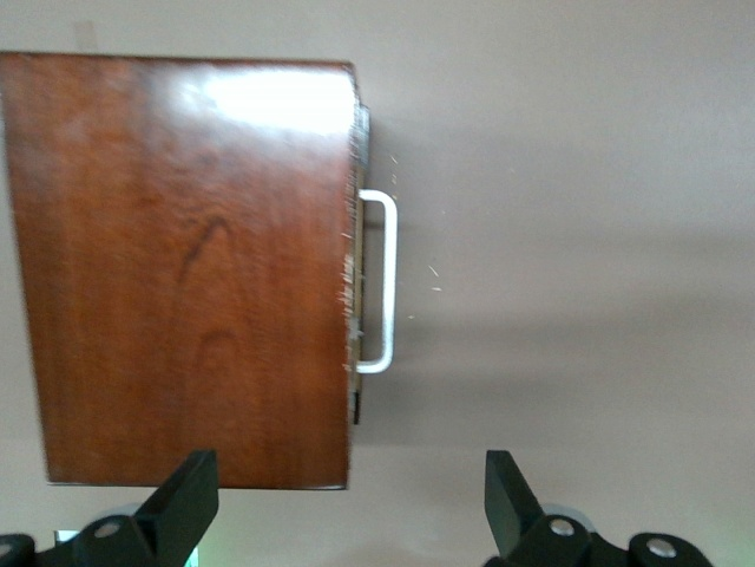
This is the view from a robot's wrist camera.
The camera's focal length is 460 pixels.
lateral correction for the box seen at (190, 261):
Left
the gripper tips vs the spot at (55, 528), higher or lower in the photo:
Higher
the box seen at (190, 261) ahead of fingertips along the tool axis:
194 millimetres
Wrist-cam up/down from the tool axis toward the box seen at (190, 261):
Up
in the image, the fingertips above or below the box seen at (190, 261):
Below
